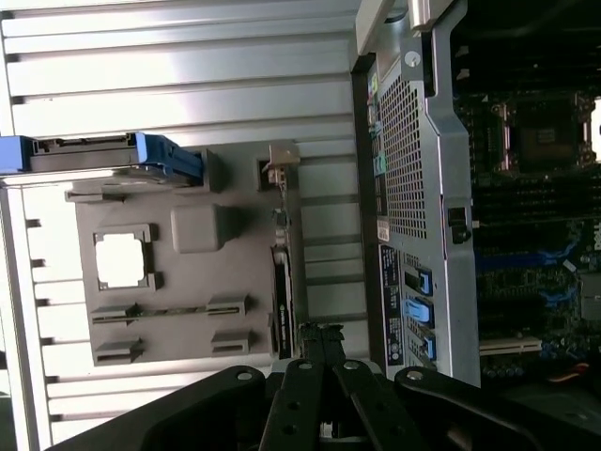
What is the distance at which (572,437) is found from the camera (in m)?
0.073

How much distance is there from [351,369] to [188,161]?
0.721 feet

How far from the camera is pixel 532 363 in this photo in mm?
354

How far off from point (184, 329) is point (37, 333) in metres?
0.153

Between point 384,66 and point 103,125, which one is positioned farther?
point 103,125

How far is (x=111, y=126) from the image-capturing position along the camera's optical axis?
1.183 ft

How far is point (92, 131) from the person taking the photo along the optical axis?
1.184ft

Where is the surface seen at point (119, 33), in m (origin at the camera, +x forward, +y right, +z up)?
(0.355, -0.175, 0.191)

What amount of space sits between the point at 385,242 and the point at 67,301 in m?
0.320

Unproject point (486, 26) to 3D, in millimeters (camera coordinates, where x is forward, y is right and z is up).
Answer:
(320, 164, 178)

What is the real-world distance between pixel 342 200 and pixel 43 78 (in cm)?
31.7

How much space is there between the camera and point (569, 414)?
30.8cm

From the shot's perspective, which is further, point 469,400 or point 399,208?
point 399,208

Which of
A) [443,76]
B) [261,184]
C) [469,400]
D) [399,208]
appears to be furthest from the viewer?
[261,184]

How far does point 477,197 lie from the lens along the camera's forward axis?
0.347m

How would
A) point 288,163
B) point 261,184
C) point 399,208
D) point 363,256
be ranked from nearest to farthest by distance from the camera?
point 288,163
point 399,208
point 261,184
point 363,256

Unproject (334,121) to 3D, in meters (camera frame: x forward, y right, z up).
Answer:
(0.361, 0.034, 0.106)

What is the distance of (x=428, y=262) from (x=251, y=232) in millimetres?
186

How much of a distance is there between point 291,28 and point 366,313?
0.947ft

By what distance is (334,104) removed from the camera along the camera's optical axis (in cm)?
36.0

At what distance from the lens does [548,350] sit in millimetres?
354

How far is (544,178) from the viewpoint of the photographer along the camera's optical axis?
0.348m

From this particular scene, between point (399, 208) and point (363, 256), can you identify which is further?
point (363, 256)
